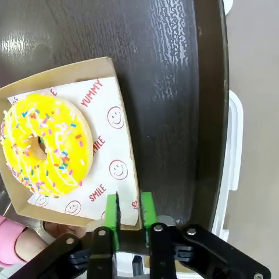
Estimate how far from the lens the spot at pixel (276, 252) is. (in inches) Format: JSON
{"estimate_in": 15}
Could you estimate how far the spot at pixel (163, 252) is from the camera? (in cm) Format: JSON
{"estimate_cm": 8}
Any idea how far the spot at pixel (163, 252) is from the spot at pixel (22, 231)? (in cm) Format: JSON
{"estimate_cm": 23}
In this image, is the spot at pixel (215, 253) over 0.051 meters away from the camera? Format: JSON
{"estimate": true}
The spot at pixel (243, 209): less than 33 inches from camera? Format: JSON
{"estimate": true}
